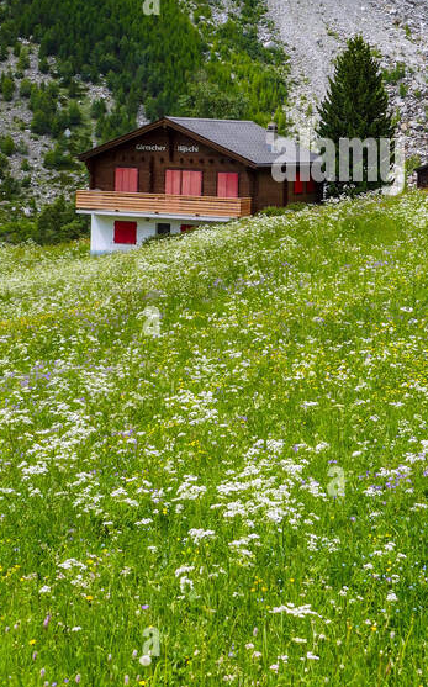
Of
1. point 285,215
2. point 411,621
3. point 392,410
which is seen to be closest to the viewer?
point 411,621

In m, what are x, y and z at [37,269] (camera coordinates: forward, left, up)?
(52.47, 10.86, 4.85)

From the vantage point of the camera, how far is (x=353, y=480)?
10671 millimetres

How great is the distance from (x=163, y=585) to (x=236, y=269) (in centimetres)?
2319

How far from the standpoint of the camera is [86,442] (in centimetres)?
1426

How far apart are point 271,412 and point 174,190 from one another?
169 feet

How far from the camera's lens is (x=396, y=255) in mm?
27324

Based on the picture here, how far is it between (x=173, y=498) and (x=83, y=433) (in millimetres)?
3969

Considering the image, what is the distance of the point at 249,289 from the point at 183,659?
2088cm

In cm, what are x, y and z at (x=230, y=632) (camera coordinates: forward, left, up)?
(735, -18, -241)

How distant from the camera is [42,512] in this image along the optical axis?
37.6 ft

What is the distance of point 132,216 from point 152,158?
506 cm

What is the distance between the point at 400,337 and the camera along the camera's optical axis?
18.0m

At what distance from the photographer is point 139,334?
23.5 metres

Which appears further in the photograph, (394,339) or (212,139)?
(212,139)

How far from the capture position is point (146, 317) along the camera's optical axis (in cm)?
2524

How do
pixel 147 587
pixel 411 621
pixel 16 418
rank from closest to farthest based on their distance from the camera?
pixel 411 621, pixel 147 587, pixel 16 418

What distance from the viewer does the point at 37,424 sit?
16165 mm

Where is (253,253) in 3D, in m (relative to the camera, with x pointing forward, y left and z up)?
(33.96, -1.68, 3.84)

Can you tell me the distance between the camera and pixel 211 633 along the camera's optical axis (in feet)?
24.0

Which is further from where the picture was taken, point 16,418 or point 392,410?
point 16,418

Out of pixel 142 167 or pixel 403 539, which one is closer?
pixel 403 539

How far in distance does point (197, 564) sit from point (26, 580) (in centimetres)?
178
